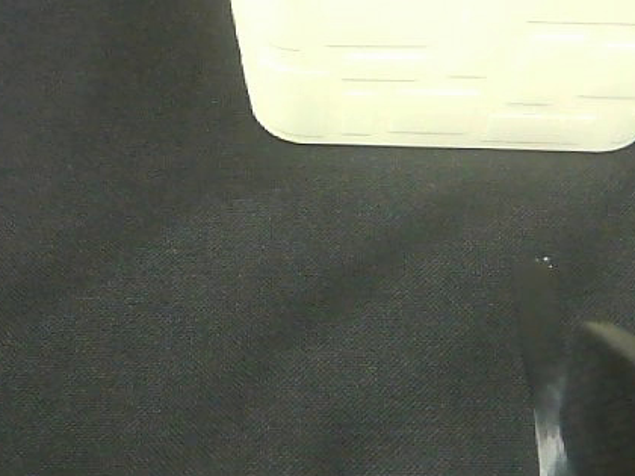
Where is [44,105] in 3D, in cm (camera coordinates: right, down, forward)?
(-14.0, -6.8, 37.8)

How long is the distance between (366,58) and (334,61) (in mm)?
13

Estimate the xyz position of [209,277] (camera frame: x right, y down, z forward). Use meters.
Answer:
(-0.048, 0.017, 0.333)

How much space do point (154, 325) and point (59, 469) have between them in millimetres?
66

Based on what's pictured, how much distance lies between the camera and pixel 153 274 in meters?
0.332

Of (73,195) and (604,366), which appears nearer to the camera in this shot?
(604,366)

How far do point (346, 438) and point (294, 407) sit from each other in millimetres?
24

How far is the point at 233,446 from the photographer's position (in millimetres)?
296

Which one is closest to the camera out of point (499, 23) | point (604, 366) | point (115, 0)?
point (604, 366)

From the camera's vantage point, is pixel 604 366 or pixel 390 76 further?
pixel 390 76

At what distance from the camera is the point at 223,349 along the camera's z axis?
31.6 centimetres

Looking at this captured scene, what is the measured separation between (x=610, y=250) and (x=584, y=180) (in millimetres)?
39

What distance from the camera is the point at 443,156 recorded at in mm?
377

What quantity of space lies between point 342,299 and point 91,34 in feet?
0.688

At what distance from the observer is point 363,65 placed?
32.0 centimetres

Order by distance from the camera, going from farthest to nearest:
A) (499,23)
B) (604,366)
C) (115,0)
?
(115,0), (499,23), (604,366)

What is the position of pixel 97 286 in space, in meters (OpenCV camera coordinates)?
(-0.096, 0.021, 0.327)

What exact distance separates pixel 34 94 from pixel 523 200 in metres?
0.251

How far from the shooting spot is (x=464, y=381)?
1.037 feet

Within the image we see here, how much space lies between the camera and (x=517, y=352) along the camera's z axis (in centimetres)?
32.4

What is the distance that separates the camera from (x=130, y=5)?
423mm

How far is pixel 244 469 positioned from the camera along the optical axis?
29.1 centimetres

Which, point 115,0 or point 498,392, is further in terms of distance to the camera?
point 115,0
